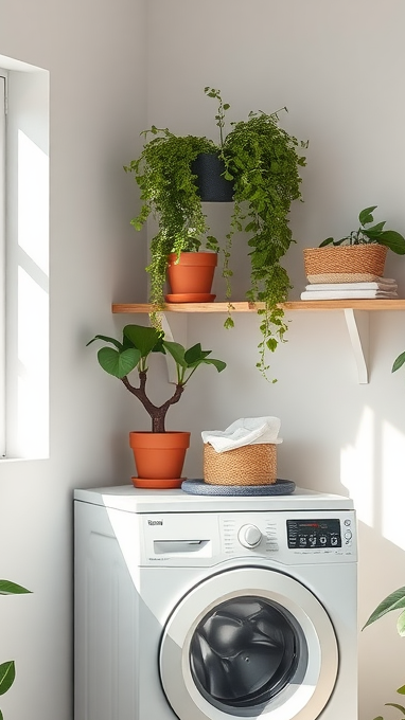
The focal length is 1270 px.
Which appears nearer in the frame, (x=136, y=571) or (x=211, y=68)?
(x=136, y=571)

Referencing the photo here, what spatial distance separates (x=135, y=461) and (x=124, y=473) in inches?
4.0

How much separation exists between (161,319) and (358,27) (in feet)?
3.58

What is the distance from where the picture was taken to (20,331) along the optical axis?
12.0 feet

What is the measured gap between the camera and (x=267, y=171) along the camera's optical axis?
3.76 metres

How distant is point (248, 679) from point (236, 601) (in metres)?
0.22

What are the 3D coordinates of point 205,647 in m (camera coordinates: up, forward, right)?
(-0.79, 3.46, 0.01)

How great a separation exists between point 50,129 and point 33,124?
57 mm

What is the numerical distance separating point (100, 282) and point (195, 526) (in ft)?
2.89

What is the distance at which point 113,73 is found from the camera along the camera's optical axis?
399cm

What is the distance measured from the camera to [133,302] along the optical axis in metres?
4.14

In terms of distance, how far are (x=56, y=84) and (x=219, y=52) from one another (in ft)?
2.30

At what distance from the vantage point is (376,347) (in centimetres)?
395

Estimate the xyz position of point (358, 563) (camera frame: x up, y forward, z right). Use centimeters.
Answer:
(-64, 397, 49)

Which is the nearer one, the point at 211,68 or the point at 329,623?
the point at 329,623

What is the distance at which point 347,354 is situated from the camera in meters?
3.98

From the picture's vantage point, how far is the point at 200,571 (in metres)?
3.43

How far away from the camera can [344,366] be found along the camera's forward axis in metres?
3.99

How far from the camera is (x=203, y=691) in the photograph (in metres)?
3.42

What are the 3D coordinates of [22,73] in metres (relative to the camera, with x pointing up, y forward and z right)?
(0.82, 3.65, -0.51)
